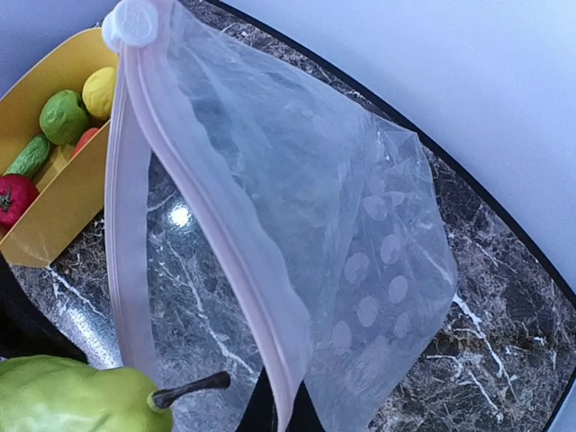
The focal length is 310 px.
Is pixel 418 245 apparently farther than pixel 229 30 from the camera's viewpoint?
No

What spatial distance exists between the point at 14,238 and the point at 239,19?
1.631 feet

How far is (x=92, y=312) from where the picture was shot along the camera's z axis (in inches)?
12.27

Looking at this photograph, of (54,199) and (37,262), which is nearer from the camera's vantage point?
(54,199)

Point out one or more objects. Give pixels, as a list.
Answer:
- zip-top bag (342, 207)

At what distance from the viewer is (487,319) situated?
0.32m

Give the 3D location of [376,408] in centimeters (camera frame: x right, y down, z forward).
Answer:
(10.7, 21.2, 28.5)

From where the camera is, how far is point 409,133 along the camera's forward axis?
1.302 feet

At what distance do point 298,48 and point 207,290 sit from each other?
396mm

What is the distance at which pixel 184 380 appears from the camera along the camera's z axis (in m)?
0.29

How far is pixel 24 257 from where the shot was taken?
26.4 centimetres

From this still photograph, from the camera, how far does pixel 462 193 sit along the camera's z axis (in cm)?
37.4

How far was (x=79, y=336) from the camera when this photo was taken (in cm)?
30.1

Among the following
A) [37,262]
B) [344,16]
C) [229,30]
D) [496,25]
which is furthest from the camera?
[229,30]

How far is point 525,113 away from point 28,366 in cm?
45.2

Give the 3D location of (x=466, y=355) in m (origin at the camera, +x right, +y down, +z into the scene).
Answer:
(0.228, 0.170, 0.303)

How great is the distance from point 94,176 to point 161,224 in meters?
0.10

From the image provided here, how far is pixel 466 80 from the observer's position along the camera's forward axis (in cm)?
30.6
